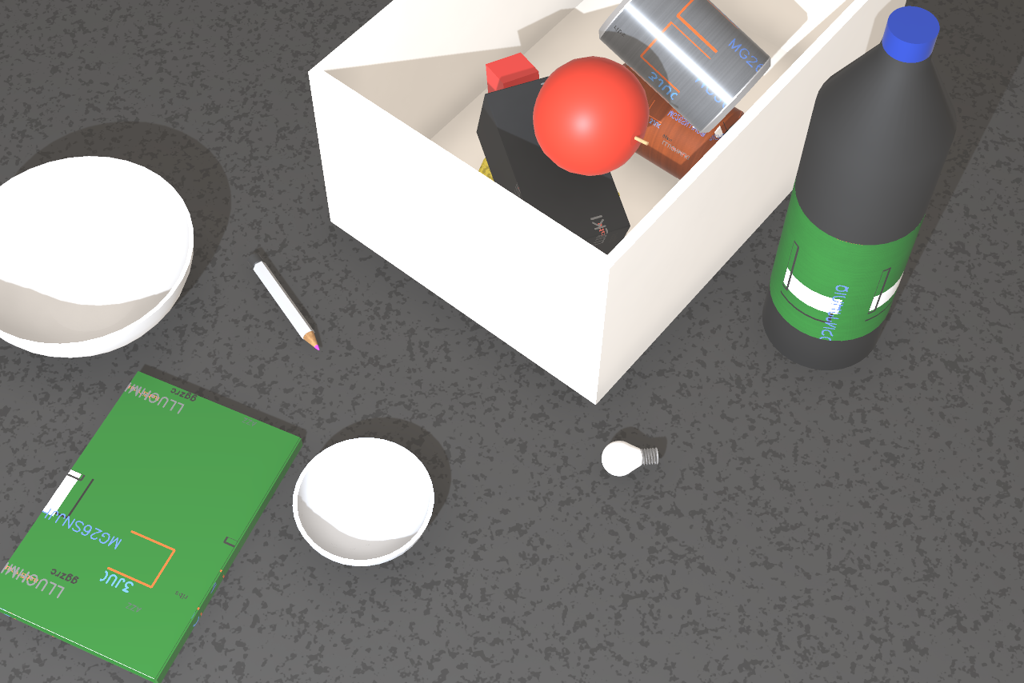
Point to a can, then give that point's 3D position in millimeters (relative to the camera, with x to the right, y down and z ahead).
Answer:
(686, 55), at (124, -203, 1112)

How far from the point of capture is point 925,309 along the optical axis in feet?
3.86

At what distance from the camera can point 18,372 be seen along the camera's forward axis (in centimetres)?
114.1

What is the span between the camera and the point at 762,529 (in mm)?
1076

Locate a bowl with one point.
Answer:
(89, 255)

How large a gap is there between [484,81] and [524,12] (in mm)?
64

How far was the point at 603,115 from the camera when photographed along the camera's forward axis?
1037 millimetres

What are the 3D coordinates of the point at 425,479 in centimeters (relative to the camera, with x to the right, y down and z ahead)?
(-5.9, 9.4, 106.4)

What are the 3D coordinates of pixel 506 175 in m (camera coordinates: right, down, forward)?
(-0.004, -0.120, 1.131)

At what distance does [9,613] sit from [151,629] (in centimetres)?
10.0

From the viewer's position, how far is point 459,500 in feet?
3.57

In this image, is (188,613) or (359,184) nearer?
(188,613)

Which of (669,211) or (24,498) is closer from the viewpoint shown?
(669,211)

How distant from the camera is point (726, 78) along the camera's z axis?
111.2 centimetres

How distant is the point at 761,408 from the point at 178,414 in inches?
16.42

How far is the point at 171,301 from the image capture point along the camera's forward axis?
3.646ft

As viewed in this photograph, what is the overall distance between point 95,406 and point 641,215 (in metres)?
0.43

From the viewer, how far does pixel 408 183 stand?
1088 mm

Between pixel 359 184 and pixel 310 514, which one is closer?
pixel 310 514
